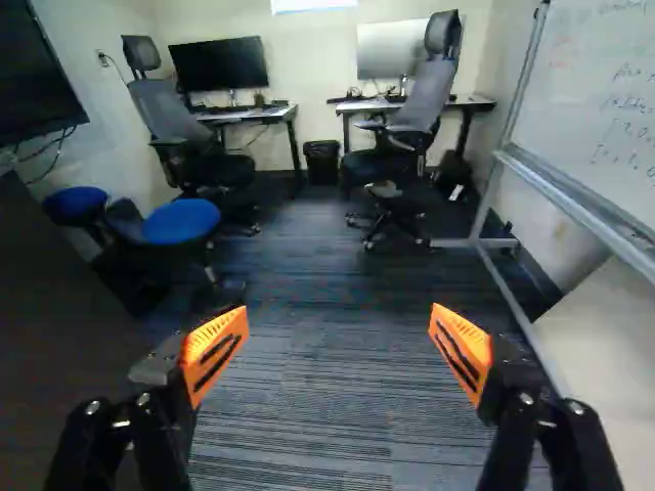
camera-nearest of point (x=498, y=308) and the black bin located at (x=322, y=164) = Point (x=498, y=308).
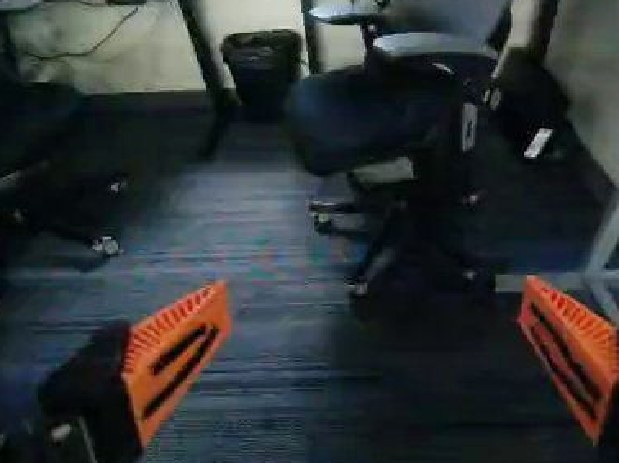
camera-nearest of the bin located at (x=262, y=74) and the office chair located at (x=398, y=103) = The office chair.
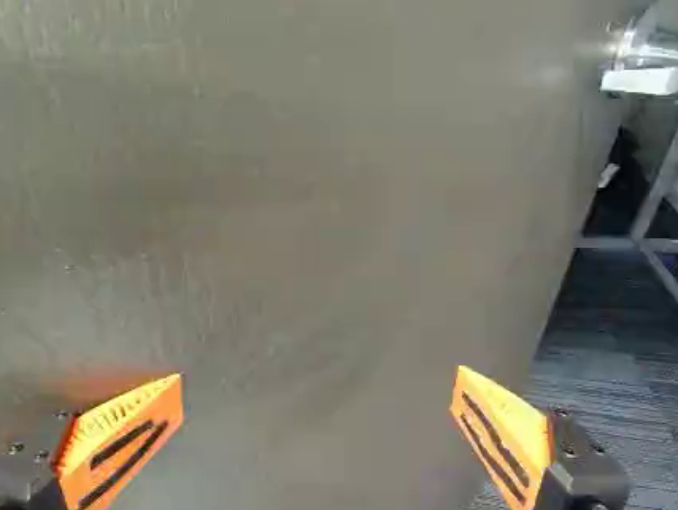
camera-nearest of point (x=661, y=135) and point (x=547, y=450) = Point (x=547, y=450).
